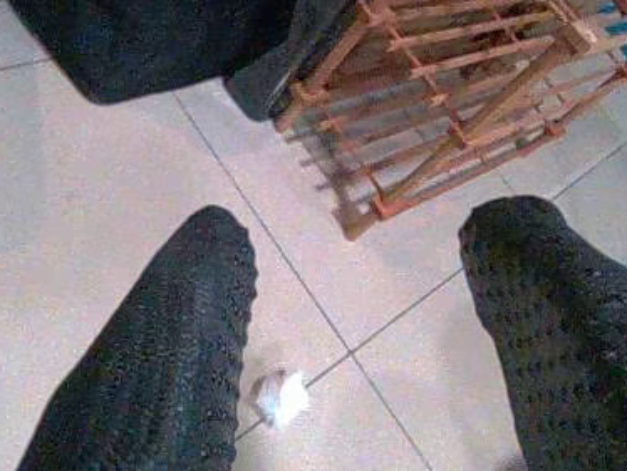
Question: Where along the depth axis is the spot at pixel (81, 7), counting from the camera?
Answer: Approximately 81.1 centimetres

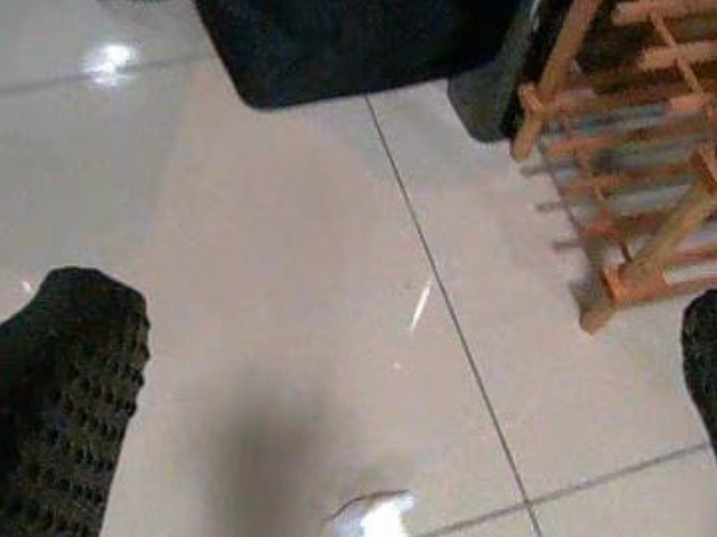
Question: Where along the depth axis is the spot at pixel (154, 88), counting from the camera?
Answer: Approximately 85.5 centimetres

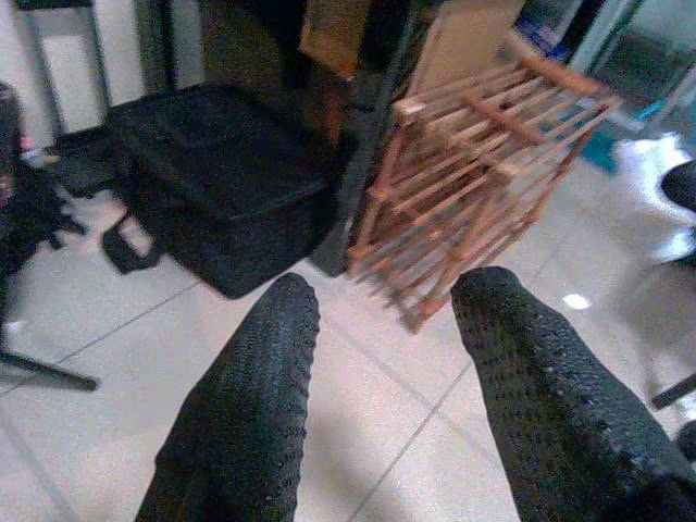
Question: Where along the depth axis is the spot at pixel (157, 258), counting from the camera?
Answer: Approximately 95.6 centimetres

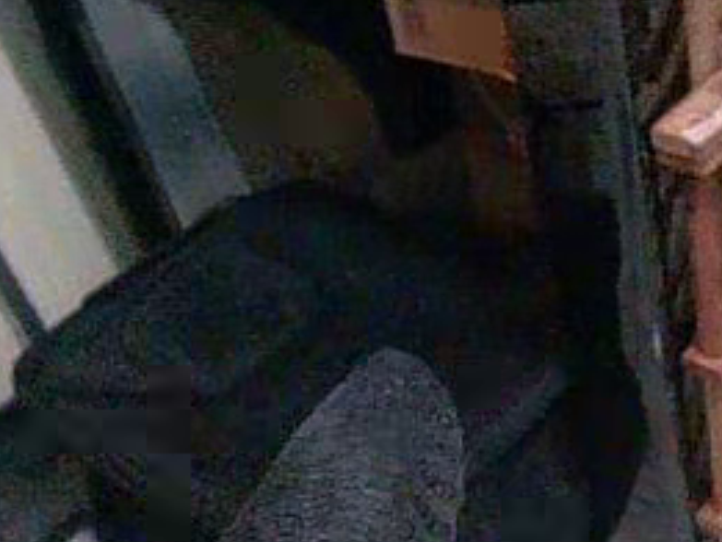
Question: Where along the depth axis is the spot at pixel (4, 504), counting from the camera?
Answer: Approximately 111.4 centimetres

